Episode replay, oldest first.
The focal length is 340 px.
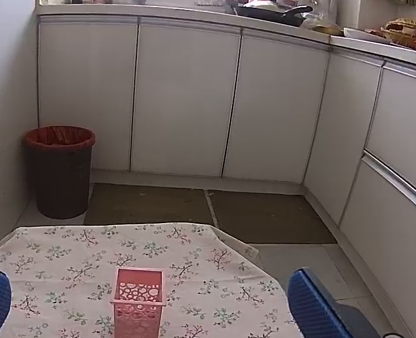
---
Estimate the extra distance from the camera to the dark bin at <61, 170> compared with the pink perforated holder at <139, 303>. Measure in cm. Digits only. 67.1
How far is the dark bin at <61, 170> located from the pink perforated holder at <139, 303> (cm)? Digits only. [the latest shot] 81.1
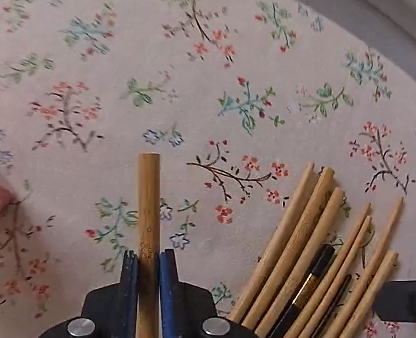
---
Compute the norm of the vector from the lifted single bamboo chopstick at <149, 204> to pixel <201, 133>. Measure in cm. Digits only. 10.3
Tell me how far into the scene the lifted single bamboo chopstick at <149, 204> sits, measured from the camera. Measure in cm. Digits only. 11.8
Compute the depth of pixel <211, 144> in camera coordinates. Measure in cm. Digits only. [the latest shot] 21.1
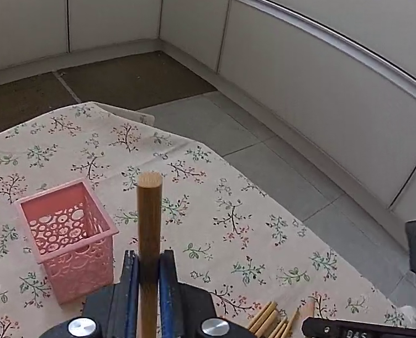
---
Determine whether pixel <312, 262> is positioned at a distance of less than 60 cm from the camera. yep
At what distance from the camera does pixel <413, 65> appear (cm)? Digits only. 65.1
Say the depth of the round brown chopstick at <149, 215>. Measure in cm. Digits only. 10.8
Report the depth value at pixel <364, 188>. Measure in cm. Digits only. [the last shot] 87.0
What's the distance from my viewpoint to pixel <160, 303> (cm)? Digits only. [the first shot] 44.7
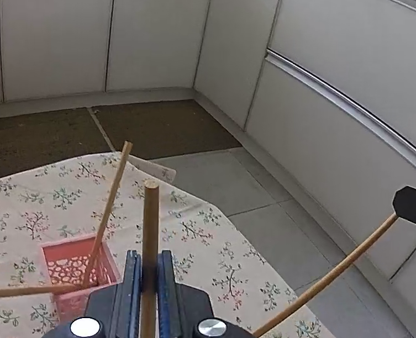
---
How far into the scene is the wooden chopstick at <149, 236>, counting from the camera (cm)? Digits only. 12.3
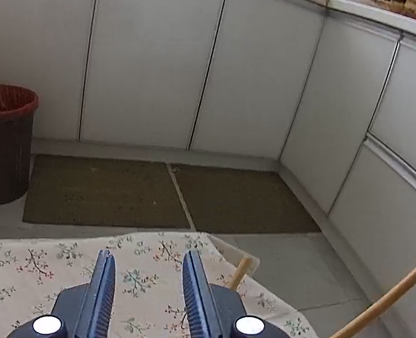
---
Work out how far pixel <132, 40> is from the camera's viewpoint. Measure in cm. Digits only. 100.9
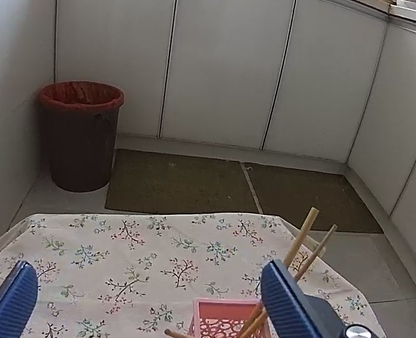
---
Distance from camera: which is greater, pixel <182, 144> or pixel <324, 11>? pixel <182, 144>
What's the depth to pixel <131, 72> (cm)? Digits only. 113.3
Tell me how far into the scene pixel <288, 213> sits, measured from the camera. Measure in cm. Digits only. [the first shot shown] 149.7
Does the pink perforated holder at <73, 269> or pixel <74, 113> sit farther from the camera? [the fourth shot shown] pixel <74, 113>
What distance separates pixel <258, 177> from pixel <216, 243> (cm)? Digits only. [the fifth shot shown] 83.8
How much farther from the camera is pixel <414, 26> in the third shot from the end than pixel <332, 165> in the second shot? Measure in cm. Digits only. 42.7
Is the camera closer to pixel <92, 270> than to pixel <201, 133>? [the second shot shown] yep
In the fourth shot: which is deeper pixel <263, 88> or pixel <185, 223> pixel <263, 88>
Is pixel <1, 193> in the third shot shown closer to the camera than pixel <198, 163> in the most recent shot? yep
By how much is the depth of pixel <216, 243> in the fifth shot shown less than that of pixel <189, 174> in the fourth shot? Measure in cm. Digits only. 51.4
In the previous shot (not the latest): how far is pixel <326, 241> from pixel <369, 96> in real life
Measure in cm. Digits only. 52.2
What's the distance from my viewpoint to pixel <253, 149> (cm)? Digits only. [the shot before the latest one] 138.6
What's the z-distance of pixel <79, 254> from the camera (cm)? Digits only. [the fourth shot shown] 37.3
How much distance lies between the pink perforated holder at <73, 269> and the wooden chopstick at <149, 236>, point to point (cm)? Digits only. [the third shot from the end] 31.1
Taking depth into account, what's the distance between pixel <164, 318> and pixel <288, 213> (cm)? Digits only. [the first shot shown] 105.2
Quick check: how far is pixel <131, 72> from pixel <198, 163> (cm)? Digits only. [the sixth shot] 43.2
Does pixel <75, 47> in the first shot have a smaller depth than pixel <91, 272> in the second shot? nope
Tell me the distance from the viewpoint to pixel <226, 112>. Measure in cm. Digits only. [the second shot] 22.1
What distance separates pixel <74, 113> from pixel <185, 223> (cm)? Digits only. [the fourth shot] 91.8
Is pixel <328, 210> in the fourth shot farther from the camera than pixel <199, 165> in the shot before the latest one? nope
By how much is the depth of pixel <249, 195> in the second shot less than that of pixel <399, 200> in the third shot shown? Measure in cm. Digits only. 58.5
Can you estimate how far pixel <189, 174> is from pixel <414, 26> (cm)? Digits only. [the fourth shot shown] 82.0
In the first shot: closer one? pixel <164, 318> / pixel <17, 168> pixel <164, 318>
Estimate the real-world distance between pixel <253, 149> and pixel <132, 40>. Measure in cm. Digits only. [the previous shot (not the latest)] 65.0
